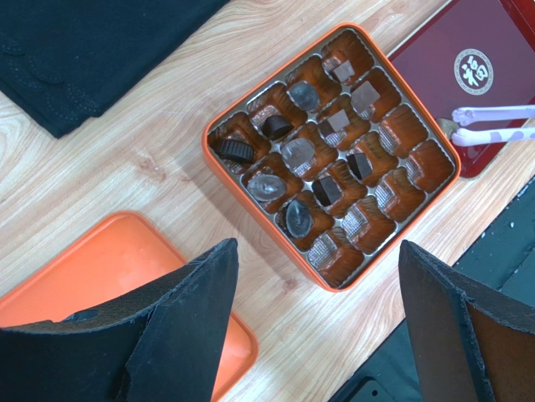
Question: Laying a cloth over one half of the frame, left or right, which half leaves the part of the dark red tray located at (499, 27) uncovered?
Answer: left

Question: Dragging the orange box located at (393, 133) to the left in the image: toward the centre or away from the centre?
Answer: toward the centre

